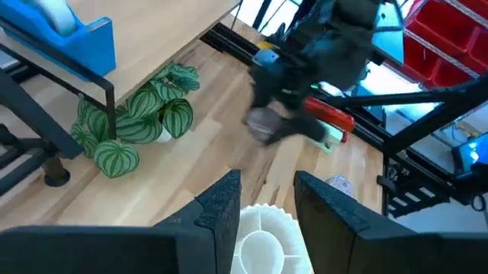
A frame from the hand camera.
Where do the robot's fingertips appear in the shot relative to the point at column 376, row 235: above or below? above
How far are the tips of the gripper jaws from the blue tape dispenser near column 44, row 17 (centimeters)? 28.7 centimetres
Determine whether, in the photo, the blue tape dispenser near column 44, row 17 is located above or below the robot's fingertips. above
